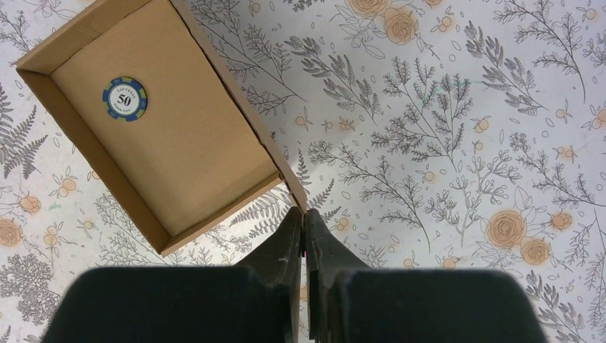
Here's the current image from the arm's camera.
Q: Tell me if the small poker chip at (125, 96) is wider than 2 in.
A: No.
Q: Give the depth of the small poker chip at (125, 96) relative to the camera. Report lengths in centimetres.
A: 27.7 cm.
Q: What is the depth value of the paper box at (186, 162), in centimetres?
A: 28.9 cm.
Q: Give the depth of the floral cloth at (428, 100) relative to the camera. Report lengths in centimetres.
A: 28.8 cm.
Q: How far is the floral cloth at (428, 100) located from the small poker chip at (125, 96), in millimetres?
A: 278 mm.
